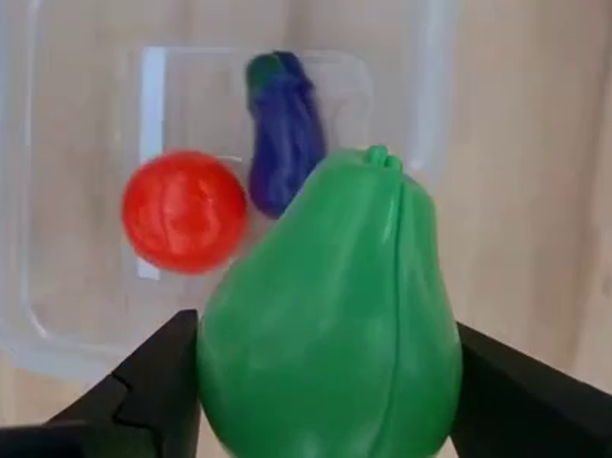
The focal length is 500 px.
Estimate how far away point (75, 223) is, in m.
0.264
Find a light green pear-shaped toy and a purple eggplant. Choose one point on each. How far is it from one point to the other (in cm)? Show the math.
Light green pear-shaped toy: pixel (329, 348), depth ≈ 7.6 cm
Purple eggplant: pixel (282, 115), depth ≈ 20.7 cm
Gap across the image ≈ 7.2 cm
Depth gap = 20.7 − 7.6 = 13.1 cm
Total distance = √(gap across the image² + depth gap²) = √(7.2² + 13.1²) = 14.9 cm
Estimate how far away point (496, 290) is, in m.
0.226
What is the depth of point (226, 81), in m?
0.239
